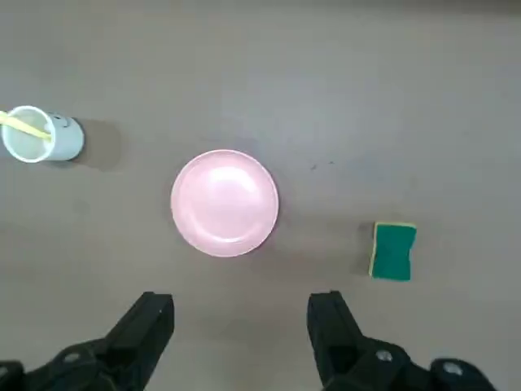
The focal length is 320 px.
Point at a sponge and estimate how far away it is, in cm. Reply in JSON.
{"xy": [392, 250], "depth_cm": 55.5}
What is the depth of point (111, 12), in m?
0.582
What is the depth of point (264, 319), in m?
0.619
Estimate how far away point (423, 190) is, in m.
0.568
